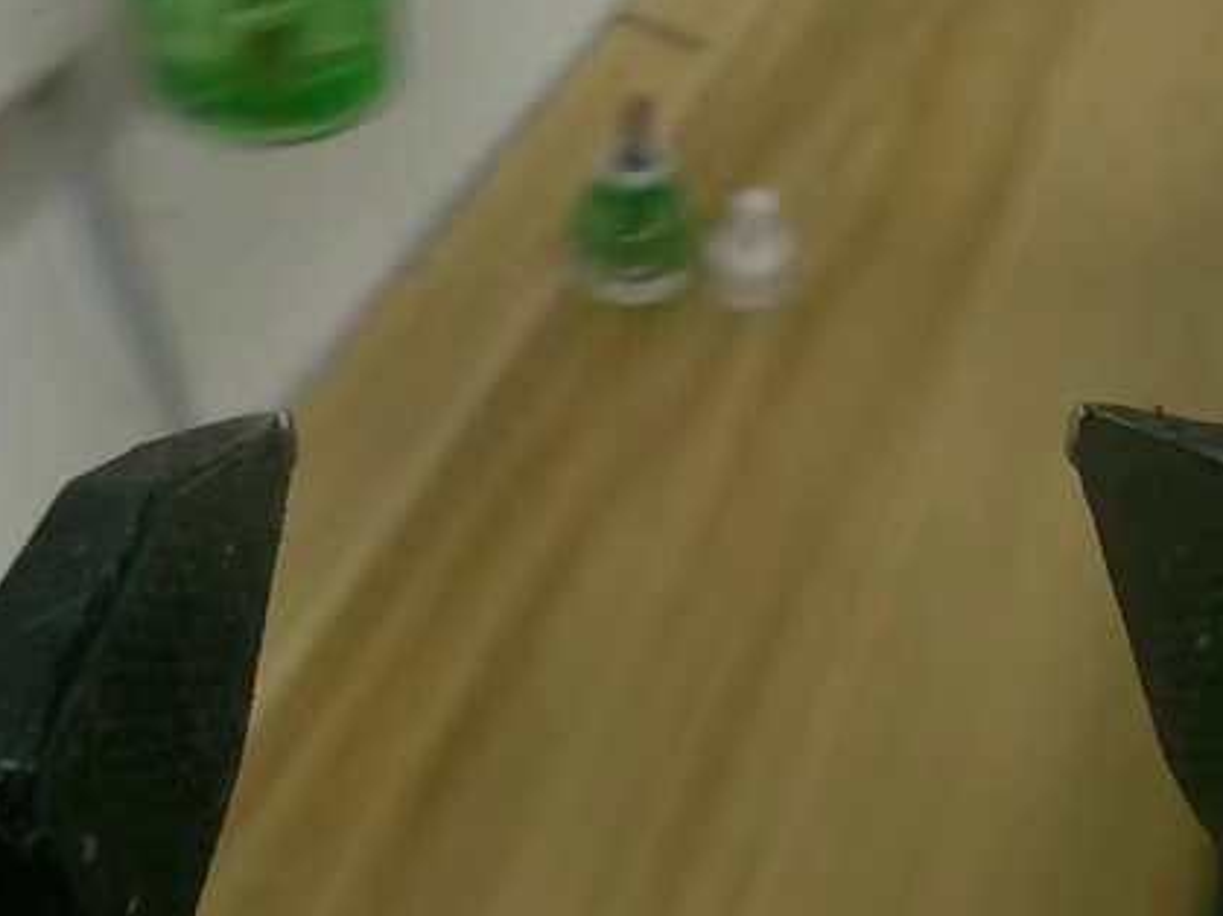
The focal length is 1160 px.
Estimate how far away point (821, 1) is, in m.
0.550
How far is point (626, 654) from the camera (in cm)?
33.5
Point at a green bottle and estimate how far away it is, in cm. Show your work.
Position in the image: (634, 220)
Opposite edges: (574, 226), (682, 190)
Size in the image = sqrt((682 - 574)**2 + (226 - 190)**2) = 114 px
Physical size ~ 3.8 cm
Depth = focal length * physical size / size in the image = 1160 * 3.8 / 114 = 38.7 cm
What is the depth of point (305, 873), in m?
0.297
